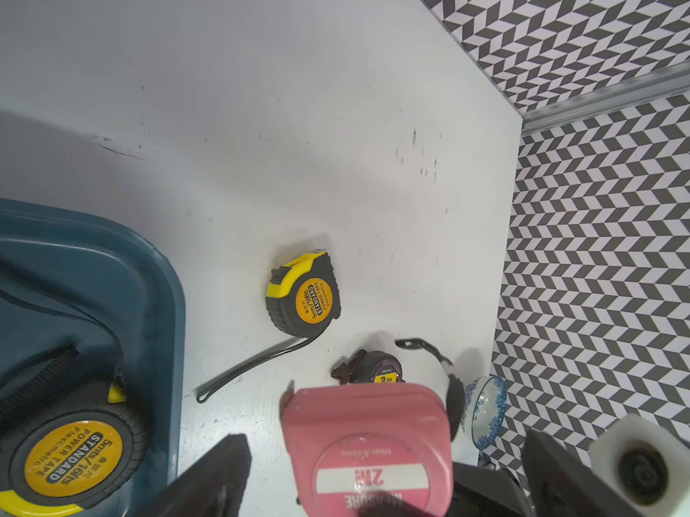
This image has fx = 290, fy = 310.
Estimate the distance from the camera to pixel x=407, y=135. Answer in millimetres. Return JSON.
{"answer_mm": 420}
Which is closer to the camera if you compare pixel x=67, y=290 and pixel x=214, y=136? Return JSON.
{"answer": "pixel x=67, y=290"}
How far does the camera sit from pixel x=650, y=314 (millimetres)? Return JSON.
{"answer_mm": 469}
